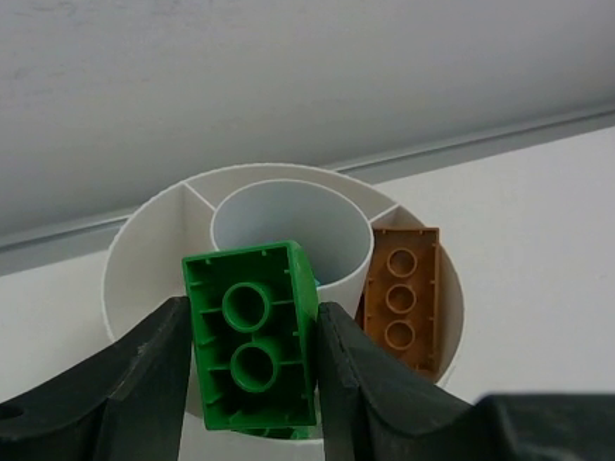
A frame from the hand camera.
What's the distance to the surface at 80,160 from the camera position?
Around 38.5 cm.

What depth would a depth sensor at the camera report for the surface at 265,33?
Around 39.3 cm.

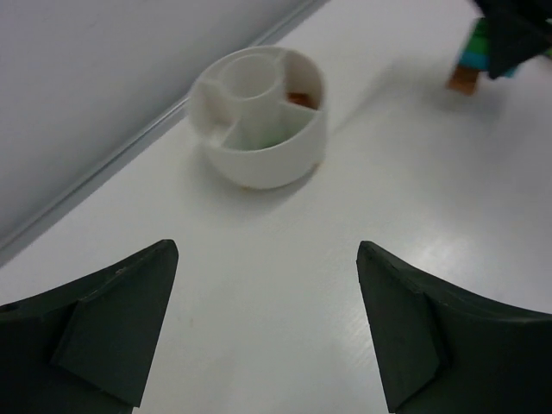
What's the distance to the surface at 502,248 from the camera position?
Around 33.3 cm.

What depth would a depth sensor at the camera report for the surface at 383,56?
Around 47.6 cm.

